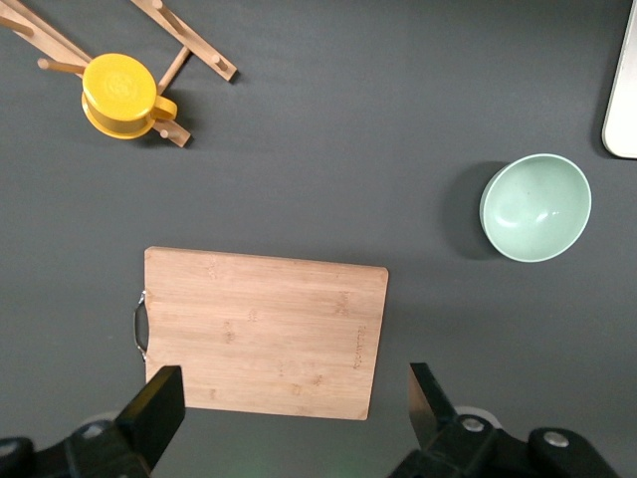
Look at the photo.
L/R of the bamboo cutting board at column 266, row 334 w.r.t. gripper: Left
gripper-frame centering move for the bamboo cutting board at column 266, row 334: 6.9 cm to the left and 10.0 cm down
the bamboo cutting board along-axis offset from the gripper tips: 37.6 cm
